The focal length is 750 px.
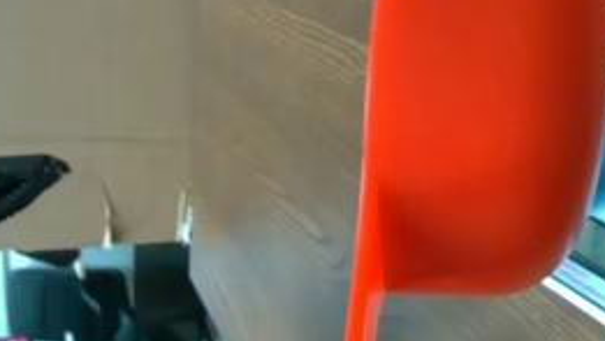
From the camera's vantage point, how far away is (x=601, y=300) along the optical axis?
299 mm

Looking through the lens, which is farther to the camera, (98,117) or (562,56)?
(98,117)

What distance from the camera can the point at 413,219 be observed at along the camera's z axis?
0.309ft

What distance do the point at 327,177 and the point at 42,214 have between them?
551 mm

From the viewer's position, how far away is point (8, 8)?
928mm

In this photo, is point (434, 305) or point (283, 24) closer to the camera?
point (434, 305)

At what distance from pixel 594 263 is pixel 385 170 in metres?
0.238

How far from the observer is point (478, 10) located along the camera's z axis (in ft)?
0.304

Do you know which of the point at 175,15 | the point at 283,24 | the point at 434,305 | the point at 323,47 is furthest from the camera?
the point at 175,15

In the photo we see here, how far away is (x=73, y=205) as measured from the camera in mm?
1034

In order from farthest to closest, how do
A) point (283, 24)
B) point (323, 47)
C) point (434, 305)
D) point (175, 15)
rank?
1. point (175, 15)
2. point (283, 24)
3. point (323, 47)
4. point (434, 305)

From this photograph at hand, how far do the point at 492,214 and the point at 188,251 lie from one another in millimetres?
1022

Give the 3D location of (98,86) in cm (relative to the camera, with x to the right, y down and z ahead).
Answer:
(-25.8, -10.6, 99.8)

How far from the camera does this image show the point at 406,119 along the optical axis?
0.304 feet

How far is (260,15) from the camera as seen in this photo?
0.761 m

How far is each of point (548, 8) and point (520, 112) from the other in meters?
0.014

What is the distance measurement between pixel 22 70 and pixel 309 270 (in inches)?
19.83

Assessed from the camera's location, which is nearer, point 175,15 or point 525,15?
point 525,15

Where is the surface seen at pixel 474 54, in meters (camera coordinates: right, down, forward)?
(0.021, -0.014, 0.092)

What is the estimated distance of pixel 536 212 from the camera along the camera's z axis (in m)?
0.094

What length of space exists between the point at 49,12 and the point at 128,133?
0.180 m

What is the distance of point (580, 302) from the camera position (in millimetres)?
312

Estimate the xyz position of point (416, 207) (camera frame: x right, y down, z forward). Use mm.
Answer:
(14, 5, 94)
